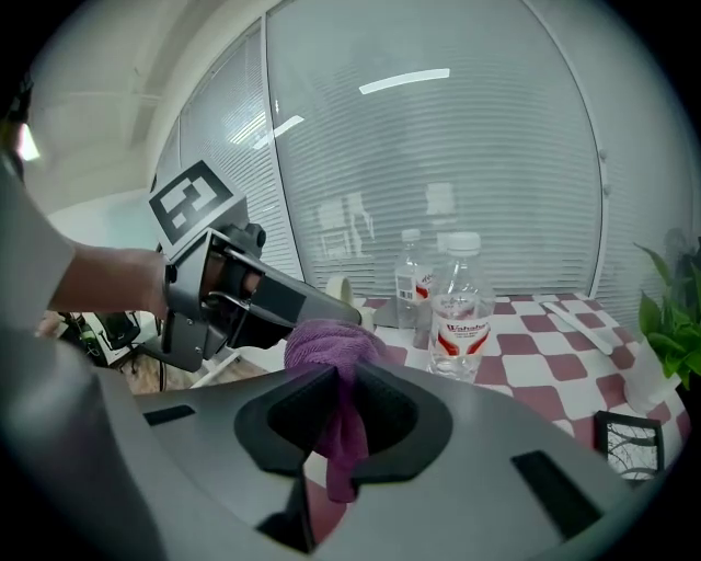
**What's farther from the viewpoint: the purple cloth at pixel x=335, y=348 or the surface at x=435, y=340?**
The surface at x=435, y=340

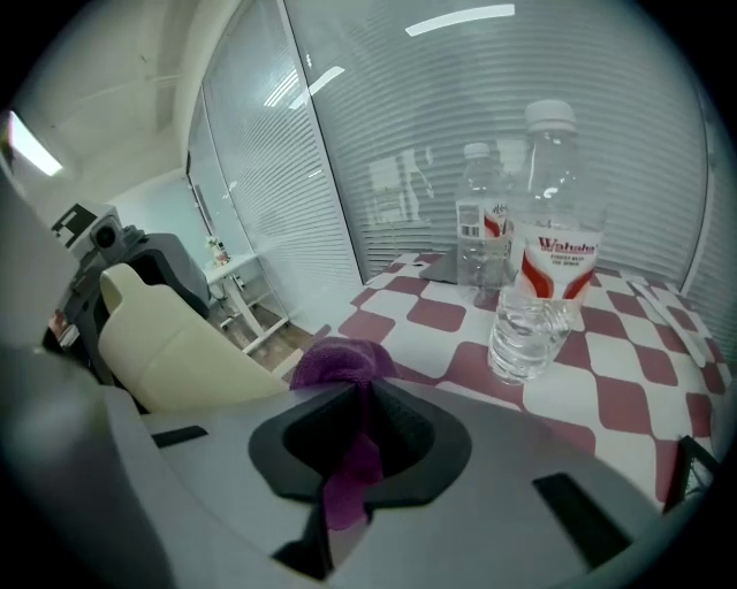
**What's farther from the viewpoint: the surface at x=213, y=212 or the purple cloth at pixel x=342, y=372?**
The surface at x=213, y=212

